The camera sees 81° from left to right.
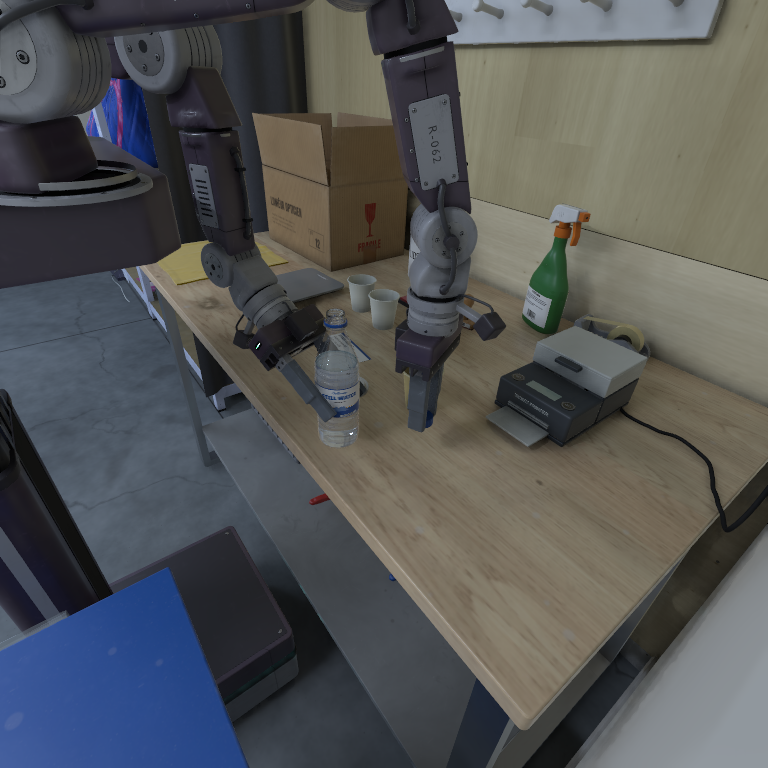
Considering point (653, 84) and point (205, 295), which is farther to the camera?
point (205, 295)

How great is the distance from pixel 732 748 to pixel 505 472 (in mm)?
615

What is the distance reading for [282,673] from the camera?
3.709ft

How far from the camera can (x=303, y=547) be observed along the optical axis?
1318mm

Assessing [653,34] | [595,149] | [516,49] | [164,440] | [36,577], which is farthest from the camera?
[164,440]

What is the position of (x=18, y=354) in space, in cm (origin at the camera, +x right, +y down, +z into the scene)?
(-202.7, -16.4, 248.9)

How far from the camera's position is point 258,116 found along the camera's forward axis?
1.287 meters

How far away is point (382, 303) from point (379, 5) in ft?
2.007

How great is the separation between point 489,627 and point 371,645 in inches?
29.64

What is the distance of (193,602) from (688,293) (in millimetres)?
1314

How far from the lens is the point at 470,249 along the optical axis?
19.22 inches

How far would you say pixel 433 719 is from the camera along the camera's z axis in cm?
97.7

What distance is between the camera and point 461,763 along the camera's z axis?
2.124 ft

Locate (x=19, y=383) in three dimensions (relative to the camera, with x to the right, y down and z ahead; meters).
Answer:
(-1.841, -0.003, 2.267)

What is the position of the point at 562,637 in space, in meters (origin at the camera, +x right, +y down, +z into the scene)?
(0.184, 0.261, 0.462)

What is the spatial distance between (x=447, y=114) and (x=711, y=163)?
632mm

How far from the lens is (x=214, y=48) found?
21.13 inches

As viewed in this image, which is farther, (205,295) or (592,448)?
(205,295)

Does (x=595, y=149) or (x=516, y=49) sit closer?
(x=595, y=149)

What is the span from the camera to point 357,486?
62.1cm

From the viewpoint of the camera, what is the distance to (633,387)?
0.771 m

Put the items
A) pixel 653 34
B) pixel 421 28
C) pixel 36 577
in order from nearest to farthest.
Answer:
pixel 421 28 < pixel 36 577 < pixel 653 34

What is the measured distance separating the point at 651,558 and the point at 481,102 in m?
1.058
